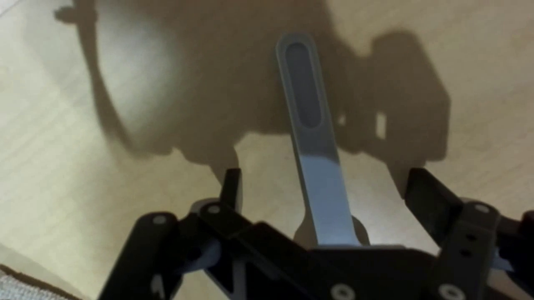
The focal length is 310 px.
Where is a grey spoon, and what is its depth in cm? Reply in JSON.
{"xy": [318, 166], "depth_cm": 15.9}
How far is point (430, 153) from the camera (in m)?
0.16
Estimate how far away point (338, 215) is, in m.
0.16
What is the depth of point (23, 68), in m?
0.16
